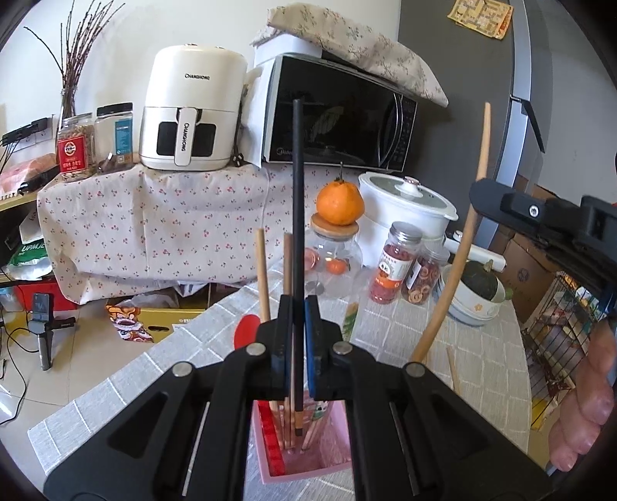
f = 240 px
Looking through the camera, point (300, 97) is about 17.0 in away.
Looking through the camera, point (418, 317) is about 15.4 in away.
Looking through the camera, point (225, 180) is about 19.7 in away.
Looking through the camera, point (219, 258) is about 21.8 in away.
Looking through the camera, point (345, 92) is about 18.3 in away.
